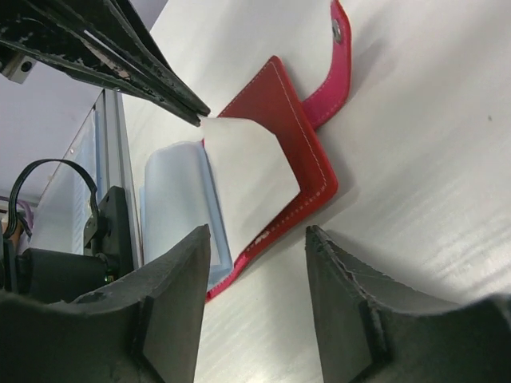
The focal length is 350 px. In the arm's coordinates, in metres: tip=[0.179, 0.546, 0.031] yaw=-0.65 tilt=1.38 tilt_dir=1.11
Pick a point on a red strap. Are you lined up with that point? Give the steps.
Red strap: at (325, 103)
Spot straight below the gripper: (277, 237)
Gap right in the picture ≈ 0.031 m
Gap up in the picture ≈ 0.060 m
Picture right, in the arm's axes = (cos(yaw), sin(yaw)) = (cos(-0.65), sin(-0.65)) = (0.796, -0.605)
Picture up, in the arm's axes = (-sin(yaw), cos(yaw)) = (0.605, 0.796)
Move = gap right × picture right + gap up × picture up = 0.031 × (0.796, -0.605) + 0.060 × (0.605, 0.796) = (0.061, 0.029) m
Target = tip + move = (0.179, 0.546) + (0.061, 0.029) = (0.240, 0.575) m
Length of the move = √(0.061² + 0.029²) = 0.068 m
Lined up (within 0.02 m)? 0.068 ≥ 0.02, so no
